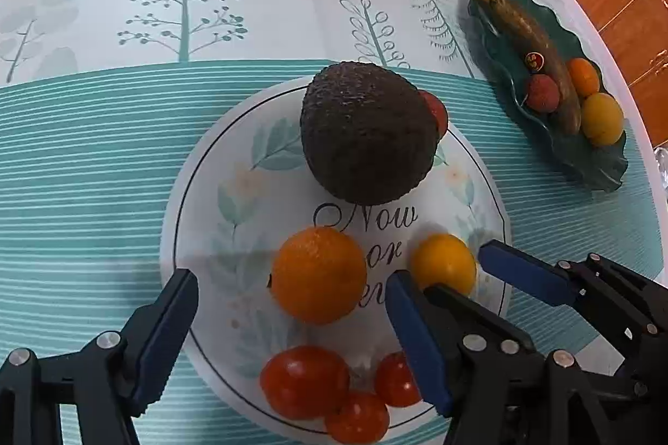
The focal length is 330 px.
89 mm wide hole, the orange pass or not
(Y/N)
Y
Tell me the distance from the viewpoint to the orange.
119 mm
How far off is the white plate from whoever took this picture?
153 mm
